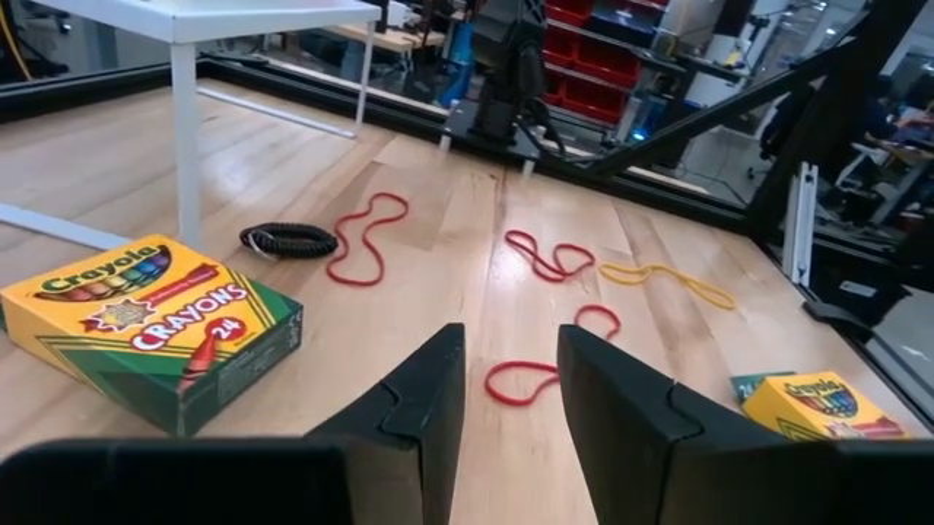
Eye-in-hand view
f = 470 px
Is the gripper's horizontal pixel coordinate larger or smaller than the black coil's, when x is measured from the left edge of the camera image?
larger
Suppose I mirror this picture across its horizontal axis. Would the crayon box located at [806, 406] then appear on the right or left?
right
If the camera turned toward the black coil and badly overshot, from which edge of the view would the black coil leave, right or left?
right
